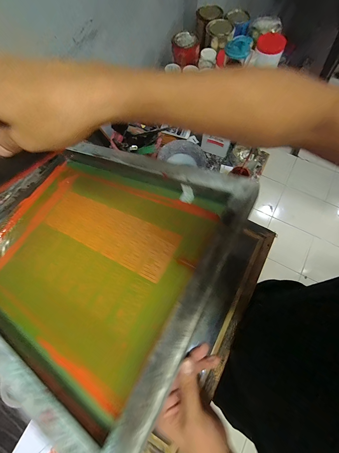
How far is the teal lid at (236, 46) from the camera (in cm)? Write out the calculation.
Endpoints: (224, 48), (251, 48)
True size ≈ 7.9 cm
Size in the image = 251 - 224 = 27 px
Focal length ≈ 210 px
Distance from the camera = focal length · true size / size in the image = 210 · 7.9 / 27 = 61.4 cm
